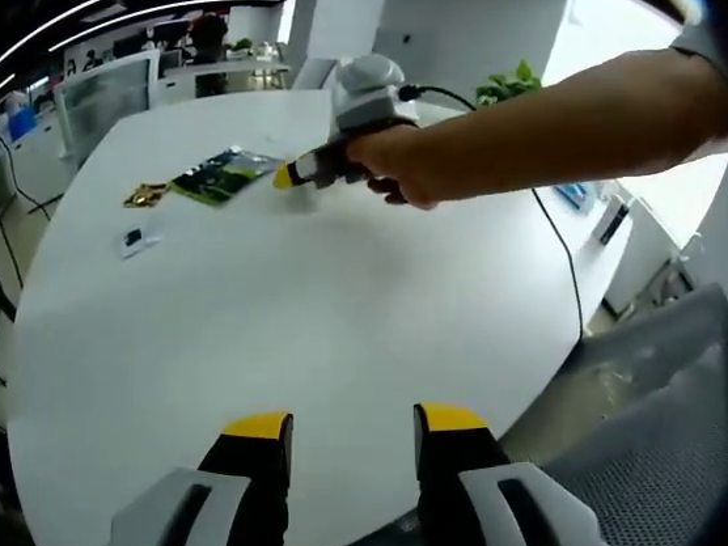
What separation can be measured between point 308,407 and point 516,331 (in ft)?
0.73

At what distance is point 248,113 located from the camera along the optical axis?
0.60 metres

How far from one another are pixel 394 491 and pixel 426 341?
0.13 meters

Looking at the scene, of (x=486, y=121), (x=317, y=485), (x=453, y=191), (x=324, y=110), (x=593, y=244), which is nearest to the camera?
(x=317, y=485)

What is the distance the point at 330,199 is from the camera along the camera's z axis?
35.7cm

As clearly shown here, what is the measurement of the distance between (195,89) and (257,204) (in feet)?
6.96

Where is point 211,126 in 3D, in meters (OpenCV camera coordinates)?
(-0.348, -0.342, 0.506)

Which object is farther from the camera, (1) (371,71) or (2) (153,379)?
(1) (371,71)

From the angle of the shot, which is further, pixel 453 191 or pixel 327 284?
pixel 327 284

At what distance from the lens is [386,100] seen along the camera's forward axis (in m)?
0.21

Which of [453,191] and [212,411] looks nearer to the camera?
[212,411]

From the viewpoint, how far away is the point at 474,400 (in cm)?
20.1

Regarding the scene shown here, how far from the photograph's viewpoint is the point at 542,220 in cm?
49.4

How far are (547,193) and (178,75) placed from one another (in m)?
2.38

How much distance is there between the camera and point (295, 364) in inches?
7.67

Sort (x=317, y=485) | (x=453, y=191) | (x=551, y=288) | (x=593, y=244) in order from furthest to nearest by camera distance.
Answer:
(x=593, y=244) → (x=551, y=288) → (x=453, y=191) → (x=317, y=485)

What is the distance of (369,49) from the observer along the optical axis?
2220 millimetres

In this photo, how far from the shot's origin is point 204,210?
0.30 meters

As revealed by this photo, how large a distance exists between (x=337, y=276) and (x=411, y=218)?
0.508ft

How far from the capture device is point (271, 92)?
2.755ft

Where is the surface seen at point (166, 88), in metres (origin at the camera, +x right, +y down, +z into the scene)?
(-1.427, -1.378, 1.306)

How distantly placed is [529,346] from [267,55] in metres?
5.44

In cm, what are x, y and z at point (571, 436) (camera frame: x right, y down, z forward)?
(20.8, 15.9, 18.0)
